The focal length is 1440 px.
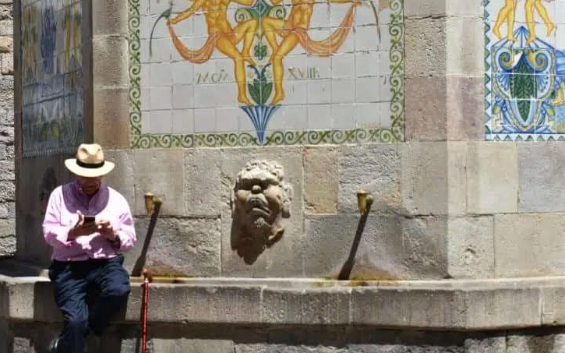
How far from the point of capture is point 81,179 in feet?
30.9

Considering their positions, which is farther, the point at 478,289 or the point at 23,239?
the point at 23,239

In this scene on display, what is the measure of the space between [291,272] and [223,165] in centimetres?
84

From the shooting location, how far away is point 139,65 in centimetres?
984

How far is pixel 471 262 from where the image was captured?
907cm

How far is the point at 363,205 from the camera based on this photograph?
9187 millimetres

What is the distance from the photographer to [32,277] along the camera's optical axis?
34.0 feet

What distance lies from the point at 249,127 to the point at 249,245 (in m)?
0.78

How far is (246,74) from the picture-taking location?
959 cm

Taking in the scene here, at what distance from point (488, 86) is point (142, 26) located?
239 cm

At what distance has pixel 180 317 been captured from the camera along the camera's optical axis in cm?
916

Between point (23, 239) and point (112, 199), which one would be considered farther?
point (23, 239)

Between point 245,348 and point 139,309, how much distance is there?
29.3 inches

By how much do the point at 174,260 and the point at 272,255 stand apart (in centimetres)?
71

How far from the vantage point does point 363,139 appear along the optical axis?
9.27m

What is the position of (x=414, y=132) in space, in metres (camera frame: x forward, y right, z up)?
(9.13, 0.83, 0.28)

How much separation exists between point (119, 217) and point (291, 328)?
1.37 m

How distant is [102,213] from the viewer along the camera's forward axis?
9368 mm

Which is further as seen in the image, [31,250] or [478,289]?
[31,250]

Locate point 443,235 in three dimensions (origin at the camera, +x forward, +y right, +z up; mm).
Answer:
(9023, 1003, -370)

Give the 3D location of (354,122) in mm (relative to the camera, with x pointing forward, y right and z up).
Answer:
(9314, 467, 347)
